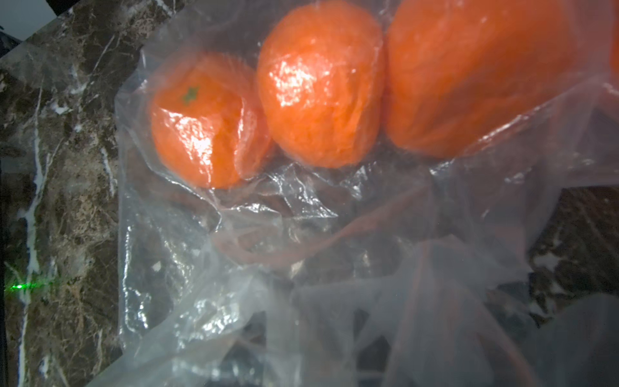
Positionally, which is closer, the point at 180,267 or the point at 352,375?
the point at 352,375

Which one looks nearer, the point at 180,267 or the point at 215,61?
the point at 215,61

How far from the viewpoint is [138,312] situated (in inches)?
5.73

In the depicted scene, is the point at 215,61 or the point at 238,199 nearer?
the point at 215,61

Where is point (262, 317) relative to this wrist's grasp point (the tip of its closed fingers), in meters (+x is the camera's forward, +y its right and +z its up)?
(0.020, -0.024, -0.008)

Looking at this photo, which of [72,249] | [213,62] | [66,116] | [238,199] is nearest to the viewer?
[213,62]

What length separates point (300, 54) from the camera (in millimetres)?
87

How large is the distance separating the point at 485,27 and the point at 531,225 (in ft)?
0.315

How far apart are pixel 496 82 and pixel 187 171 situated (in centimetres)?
14.1

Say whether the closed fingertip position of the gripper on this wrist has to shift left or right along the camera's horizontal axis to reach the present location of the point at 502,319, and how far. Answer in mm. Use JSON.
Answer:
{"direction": "right", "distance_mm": 96}

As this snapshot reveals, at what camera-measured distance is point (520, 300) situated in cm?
10.6

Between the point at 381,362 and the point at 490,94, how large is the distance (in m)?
0.101

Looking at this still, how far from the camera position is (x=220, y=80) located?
4.19 inches

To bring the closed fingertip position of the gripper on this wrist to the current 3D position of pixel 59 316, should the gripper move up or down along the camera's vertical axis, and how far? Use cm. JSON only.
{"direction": "down", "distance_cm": 2.9}

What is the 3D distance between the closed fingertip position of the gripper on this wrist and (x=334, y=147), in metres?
0.073

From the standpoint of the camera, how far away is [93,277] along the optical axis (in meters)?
0.159

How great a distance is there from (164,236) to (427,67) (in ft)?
0.580

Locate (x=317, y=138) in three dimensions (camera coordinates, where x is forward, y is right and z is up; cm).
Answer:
(9.5, 0.5, 2.5)

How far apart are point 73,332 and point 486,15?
0.914ft

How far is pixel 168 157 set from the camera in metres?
0.113

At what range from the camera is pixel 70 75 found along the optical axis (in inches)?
8.70

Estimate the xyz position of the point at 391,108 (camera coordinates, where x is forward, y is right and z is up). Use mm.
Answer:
(96, 37, 37)

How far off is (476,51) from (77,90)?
32.2 cm

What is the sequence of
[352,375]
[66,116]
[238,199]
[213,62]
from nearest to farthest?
[352,375] → [213,62] → [238,199] → [66,116]

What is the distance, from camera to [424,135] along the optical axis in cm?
9.9

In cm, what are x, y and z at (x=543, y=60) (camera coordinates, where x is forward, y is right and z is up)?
(8.0, 8.8, 4.8)

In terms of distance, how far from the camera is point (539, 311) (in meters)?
0.104
